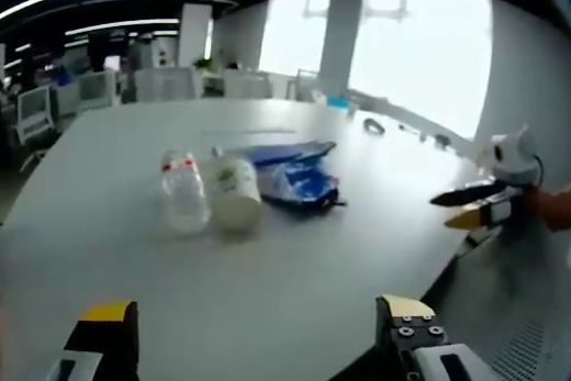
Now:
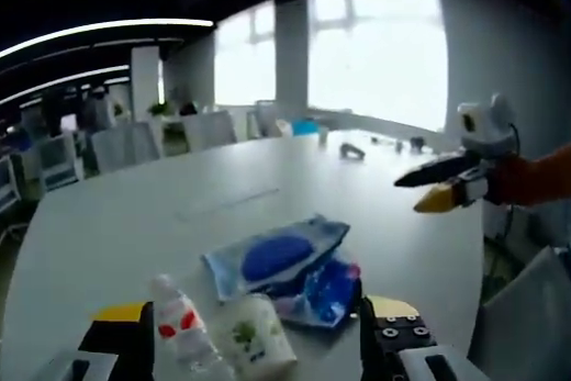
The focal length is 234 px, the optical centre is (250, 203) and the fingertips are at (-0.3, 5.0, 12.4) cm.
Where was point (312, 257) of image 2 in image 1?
[298, 157]
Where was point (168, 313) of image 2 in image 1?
[172, 159]
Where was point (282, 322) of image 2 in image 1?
[258, 185]
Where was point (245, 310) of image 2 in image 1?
[231, 161]
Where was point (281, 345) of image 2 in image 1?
[250, 188]
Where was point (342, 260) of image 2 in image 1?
[325, 172]
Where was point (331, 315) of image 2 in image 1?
[302, 196]
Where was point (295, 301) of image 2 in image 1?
[274, 176]
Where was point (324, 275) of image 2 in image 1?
[306, 173]
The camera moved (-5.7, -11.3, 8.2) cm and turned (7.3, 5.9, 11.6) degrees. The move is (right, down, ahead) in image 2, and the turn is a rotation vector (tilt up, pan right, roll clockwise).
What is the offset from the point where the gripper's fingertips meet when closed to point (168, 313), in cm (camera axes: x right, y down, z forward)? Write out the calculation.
Match in image 1: (172, 159)
Lens distortion: too large to triangulate
Estimated depth: about 21.8 cm
Right of the camera: about -8.8 cm
Down from the camera: about 11.6 cm
Offset = (right, down, depth) - fingertips = (-8.8, 11.6, 21.8) - (-0.3, 5.0, 12.4) = (-8.5, 6.6, 9.4) cm
Between the fingers? no
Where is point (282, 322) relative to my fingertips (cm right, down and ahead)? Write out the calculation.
Match in image 1: (258, 185)
Lens distortion: too large to triangulate
Estimated depth: about 27.0 cm
Right of the camera: about 4.1 cm
Down from the camera: about 15.1 cm
Offset = (right, down, depth) - fingertips = (4.1, 15.1, 27.0) - (-0.3, 5.0, 12.4) = (4.4, 10.1, 14.6) cm
Between the fingers? no
